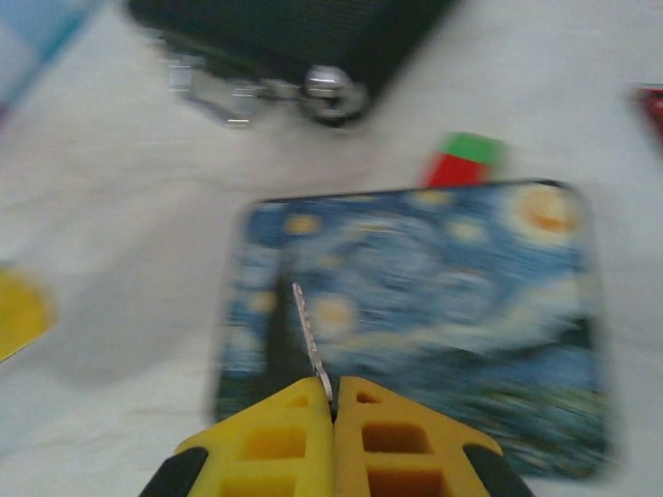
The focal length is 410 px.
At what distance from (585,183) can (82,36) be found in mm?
613

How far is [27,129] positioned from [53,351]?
304 millimetres

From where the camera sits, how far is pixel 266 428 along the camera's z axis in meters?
0.071

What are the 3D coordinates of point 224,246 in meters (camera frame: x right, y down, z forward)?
(-0.083, -0.002, 0.329)

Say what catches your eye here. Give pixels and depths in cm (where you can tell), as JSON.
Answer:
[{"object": "blue tin", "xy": [435, 311], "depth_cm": 18.4}, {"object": "key", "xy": [310, 342]}]

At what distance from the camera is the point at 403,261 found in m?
0.198

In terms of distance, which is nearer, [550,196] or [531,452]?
[531,452]

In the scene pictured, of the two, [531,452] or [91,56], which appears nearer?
[531,452]

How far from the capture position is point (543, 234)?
0.183 metres

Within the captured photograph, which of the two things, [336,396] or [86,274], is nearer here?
[336,396]

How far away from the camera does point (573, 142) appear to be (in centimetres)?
27.5

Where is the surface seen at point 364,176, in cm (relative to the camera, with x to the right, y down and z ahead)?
(2.9, -5.7, 31.5)

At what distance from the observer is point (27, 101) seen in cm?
51.3

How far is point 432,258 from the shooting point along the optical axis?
0.636 ft

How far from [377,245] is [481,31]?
0.247 m

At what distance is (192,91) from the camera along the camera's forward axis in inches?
16.41

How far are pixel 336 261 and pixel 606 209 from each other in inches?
6.99

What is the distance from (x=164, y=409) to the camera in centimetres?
28.8
